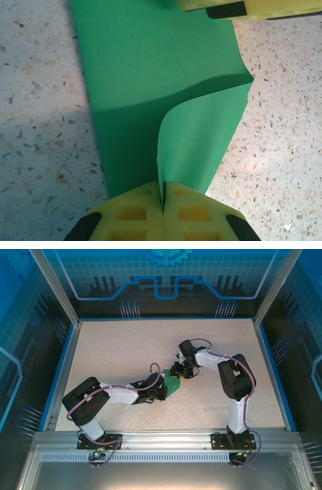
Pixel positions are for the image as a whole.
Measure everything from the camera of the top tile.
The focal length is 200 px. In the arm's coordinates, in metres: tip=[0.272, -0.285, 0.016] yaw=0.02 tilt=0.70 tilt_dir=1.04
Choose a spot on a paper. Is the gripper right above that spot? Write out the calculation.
Paper: pixel (201, 136)
Spot straight below the gripper: (159, 189)
Error right in the picture ≈ 0.022 m
Error up in the picture ≈ 0.027 m
Picture right, in the arm's axes = (cos(yaw), sin(yaw)) = (cos(0.02), sin(0.02)) = (1.000, 0.020)
Picture up, in the arm's axes = (-sin(yaw), cos(yaw)) = (-0.020, 1.000)
Move = error right · picture right + error up · picture up = 0.022 · (1.000, 0.020) + 0.027 · (-0.020, 1.000) = (0.021, 0.027) m
Target = tip + move = (0.272, -0.285) + (0.021, 0.027) = (0.293, -0.258) m
Length of the move = √(0.021² + 0.027²) = 0.034 m
Lined up (within 0.02 m)? 0.034 ≥ 0.02, so no
